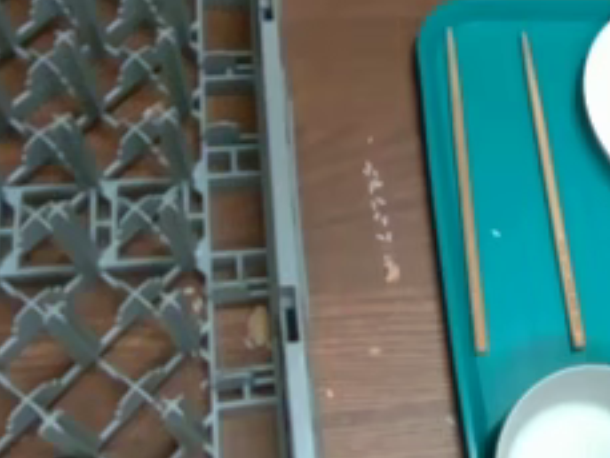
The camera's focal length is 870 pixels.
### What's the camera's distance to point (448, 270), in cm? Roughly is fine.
approximately 54 centimeters

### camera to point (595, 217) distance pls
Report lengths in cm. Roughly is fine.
approximately 56 centimeters

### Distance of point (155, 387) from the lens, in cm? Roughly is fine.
approximately 52 centimeters

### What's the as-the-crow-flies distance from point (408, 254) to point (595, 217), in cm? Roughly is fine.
approximately 13 centimeters

